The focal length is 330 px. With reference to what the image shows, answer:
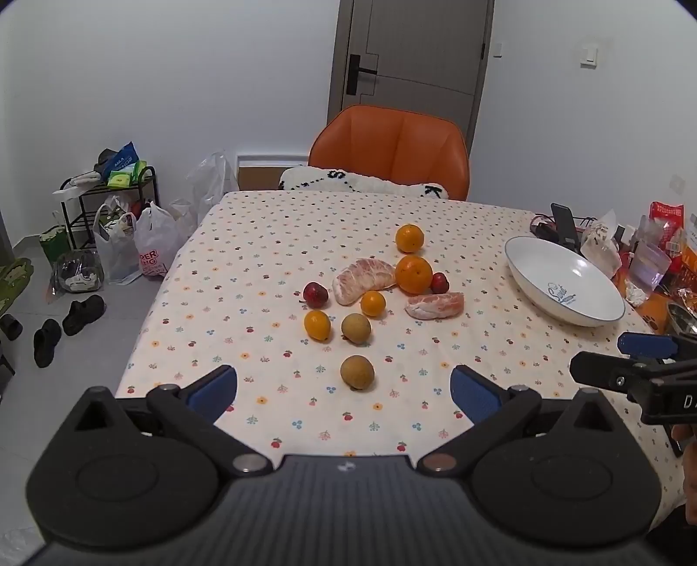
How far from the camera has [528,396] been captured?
0.084 metres

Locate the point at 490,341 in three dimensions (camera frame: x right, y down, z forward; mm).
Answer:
(150, 53, 312)

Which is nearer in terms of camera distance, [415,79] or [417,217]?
[417,217]

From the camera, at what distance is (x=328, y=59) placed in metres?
1.395

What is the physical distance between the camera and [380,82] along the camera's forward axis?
58.97 inches

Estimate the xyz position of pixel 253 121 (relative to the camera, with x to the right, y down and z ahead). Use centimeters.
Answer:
(-50.5, -92.6, 154.4)

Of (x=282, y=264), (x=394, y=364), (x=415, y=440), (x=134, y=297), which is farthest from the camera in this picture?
(x=134, y=297)

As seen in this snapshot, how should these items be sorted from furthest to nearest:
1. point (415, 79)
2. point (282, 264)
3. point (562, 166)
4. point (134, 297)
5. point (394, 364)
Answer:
1. point (415, 79)
2. point (134, 297)
3. point (562, 166)
4. point (282, 264)
5. point (394, 364)

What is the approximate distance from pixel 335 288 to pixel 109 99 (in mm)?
1965

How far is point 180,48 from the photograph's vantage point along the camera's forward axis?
1192 mm

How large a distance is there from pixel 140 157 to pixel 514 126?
2074 mm

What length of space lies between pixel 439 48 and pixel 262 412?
194.8 centimetres

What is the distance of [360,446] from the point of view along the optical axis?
0.210 m

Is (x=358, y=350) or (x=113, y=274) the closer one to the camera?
(x=358, y=350)

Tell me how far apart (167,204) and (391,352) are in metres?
1.922

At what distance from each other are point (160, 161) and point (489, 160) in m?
1.887

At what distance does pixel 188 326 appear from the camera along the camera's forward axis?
0.939ft

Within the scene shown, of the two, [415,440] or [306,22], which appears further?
[306,22]

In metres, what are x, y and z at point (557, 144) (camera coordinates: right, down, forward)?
(0.901, -0.625, 1.063)

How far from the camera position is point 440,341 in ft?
1.001

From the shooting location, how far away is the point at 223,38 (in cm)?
122.0

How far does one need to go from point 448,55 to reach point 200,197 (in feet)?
5.219

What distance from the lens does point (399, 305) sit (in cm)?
34.7
